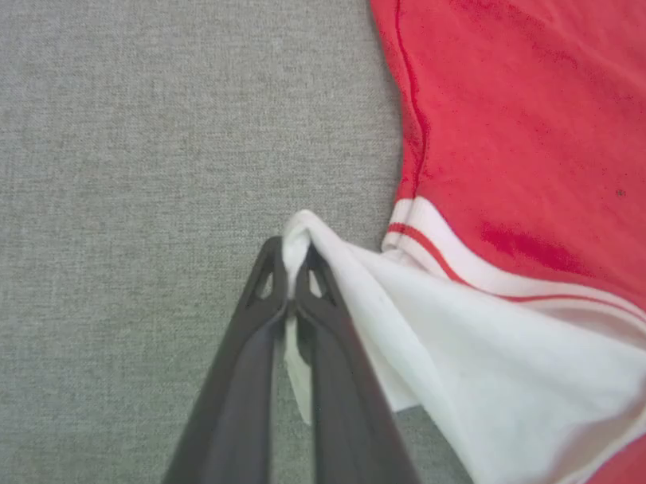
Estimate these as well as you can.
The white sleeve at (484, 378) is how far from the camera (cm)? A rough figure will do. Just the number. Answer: 13
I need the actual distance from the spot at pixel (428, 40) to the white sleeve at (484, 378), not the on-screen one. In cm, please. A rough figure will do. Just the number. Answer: 13
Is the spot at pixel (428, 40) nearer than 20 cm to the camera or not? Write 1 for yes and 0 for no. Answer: 1
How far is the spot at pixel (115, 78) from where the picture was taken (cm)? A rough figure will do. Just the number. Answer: 14
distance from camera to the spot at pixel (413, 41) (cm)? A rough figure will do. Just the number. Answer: 16
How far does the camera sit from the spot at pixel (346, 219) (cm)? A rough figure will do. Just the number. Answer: 14
